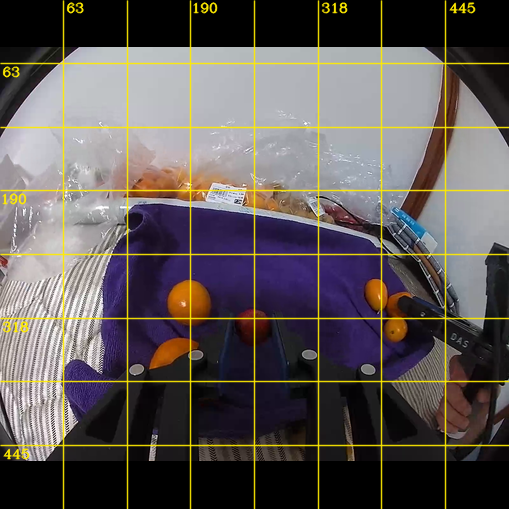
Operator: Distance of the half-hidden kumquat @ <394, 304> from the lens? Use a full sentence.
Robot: The range from the camera to the half-hidden kumquat @ <394, 304> is 18.9 centimeters.
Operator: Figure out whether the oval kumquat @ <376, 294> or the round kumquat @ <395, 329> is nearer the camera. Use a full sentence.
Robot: In the comparison between the round kumquat @ <395, 329> and the oval kumquat @ <376, 294>, the closer to the camera is the round kumquat.
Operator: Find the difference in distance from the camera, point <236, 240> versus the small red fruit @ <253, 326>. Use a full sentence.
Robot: Point <236, 240> is farther from the camera than the small red fruit @ <253, 326> by 11.6 centimeters.
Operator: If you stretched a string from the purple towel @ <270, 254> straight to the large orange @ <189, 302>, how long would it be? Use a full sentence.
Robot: The vector from the purple towel @ <270, 254> to the large orange @ <189, 302> has a length of 12.9 centimeters.
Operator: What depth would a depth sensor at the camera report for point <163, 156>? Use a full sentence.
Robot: The distance between the lens and point <163, 156> is 28.9 centimeters.
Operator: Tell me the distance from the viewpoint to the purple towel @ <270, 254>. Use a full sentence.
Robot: The estimated depth of the purple towel @ <270, 254> from the camera is 23.3 centimeters.
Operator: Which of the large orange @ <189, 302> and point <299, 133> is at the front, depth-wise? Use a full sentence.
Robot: Of the two, the large orange @ <189, 302> and point <299, 133>, the one nearest the camera is the large orange @ <189, 302>.
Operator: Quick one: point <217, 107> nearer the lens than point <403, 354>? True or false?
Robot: False.
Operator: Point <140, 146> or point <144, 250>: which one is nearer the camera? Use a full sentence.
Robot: In the depth comparison of point <140, 146> and point <144, 250>, the closer one is point <144, 250>.
